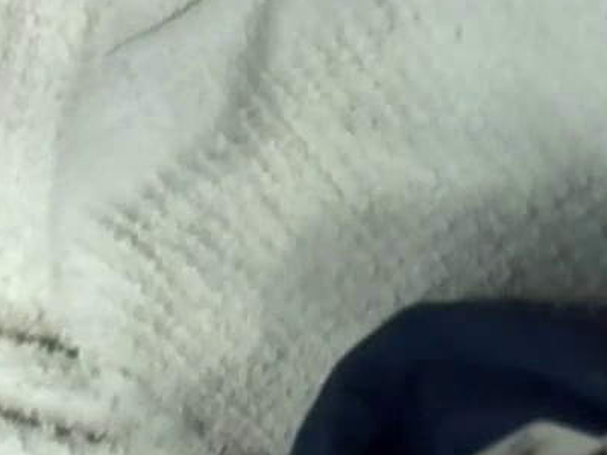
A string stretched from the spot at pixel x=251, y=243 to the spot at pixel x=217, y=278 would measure 1 centimeter.
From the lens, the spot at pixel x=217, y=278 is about 20 centimeters away.
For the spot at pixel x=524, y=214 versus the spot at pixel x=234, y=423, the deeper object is the spot at pixel x=234, y=423.
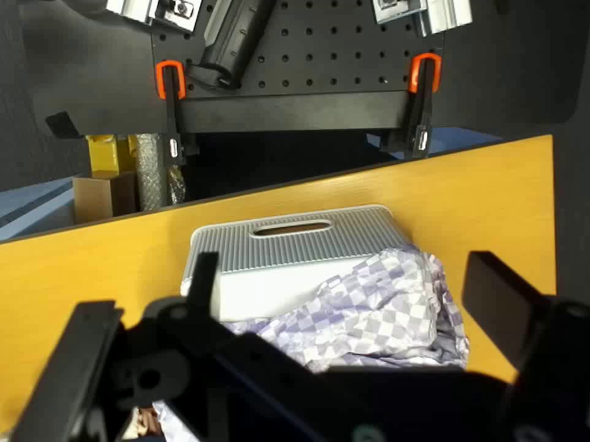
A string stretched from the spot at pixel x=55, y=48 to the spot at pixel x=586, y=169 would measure 65 centimeters.
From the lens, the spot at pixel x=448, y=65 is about 50 centimeters away.
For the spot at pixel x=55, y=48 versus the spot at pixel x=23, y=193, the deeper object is the spot at pixel x=23, y=193.
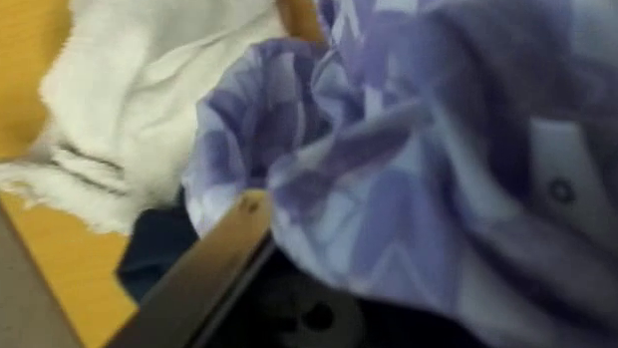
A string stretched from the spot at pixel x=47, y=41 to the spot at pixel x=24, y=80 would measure 4 centimeters.
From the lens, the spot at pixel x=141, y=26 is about 46 centimeters away.
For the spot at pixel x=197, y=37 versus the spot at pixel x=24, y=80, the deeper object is the spot at pixel x=24, y=80.
